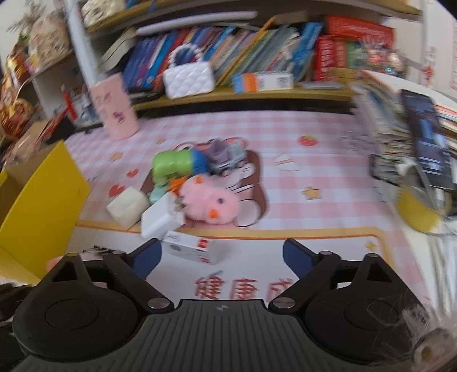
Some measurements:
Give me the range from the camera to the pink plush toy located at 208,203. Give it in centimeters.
~24.6 centimeters

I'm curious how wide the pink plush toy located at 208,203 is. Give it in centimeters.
~4.7 centimeters

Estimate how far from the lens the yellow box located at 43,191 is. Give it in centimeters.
~24.2 centimeters

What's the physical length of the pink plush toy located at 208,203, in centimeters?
~7.3 centimeters

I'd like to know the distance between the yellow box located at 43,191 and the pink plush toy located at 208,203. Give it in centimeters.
~25.7 centimeters

